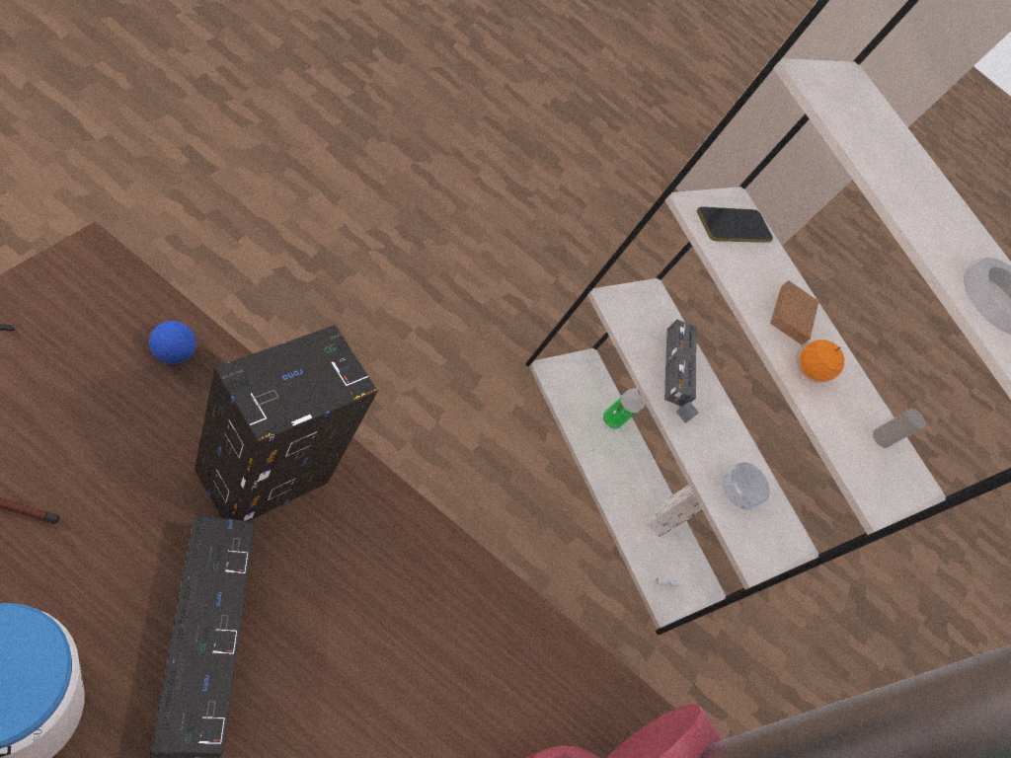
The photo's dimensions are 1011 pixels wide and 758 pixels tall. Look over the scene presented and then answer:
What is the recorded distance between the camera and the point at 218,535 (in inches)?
24.99

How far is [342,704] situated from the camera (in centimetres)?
64.7

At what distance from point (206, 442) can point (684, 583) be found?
51.11 inches

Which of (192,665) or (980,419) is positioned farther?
(980,419)

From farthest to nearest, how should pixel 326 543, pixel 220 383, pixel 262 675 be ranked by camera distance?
pixel 326 543, pixel 262 675, pixel 220 383

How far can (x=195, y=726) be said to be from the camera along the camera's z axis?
22.15 inches

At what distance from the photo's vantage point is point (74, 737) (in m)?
0.566

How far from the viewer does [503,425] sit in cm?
173.5

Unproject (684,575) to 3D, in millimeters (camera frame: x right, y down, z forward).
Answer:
(390, 429, 1711)

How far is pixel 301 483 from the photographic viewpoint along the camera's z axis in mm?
686

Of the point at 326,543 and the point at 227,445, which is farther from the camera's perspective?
the point at 326,543

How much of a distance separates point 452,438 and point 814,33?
1.361 m

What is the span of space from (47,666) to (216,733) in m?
0.144

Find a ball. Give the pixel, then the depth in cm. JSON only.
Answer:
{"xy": [172, 342], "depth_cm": 70.7}

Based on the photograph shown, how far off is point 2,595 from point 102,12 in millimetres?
1750

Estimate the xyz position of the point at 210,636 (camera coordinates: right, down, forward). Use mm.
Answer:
(-224, 195, 596)

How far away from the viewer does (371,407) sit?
1.629 m

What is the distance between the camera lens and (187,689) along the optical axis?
0.572 meters
